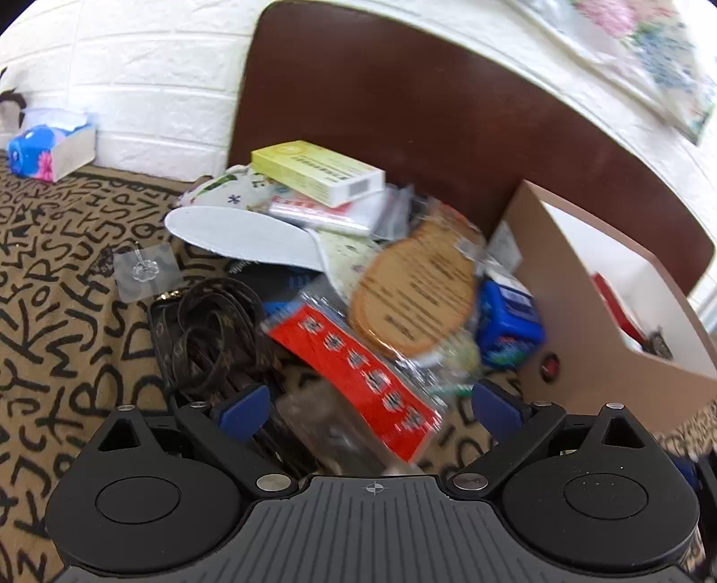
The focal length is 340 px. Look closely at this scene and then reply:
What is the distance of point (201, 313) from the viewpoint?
0.669 ft

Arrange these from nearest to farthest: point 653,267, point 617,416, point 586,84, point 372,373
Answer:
point 617,416, point 372,373, point 586,84, point 653,267

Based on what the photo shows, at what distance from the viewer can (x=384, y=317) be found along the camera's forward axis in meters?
0.193

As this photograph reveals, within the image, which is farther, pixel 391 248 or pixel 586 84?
pixel 586 84

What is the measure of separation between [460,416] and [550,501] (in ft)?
0.651

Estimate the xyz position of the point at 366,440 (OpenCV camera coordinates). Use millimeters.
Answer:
(-4, 83, 199)

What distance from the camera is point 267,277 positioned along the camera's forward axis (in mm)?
237

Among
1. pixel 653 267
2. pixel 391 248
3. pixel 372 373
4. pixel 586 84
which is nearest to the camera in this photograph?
pixel 372 373

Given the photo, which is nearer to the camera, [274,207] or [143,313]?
[143,313]

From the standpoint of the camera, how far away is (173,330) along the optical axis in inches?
7.43

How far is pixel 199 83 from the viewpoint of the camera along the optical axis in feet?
1.001

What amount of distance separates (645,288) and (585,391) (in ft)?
1.202

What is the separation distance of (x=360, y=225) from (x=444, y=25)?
26.4 cm

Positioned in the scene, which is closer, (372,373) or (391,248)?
(372,373)

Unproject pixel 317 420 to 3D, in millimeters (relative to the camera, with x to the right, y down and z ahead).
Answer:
(-35, 71, 200)

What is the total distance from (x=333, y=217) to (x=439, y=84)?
203 millimetres

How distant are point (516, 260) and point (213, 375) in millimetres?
316

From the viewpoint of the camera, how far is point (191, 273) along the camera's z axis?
0.249 metres

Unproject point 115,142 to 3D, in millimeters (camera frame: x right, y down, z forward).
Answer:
(-375, -239, 335)

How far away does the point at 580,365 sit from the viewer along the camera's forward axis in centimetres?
21.7

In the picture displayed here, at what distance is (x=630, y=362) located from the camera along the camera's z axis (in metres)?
0.180

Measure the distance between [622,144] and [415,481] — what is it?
1.733 feet

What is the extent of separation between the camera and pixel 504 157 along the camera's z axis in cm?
35.6
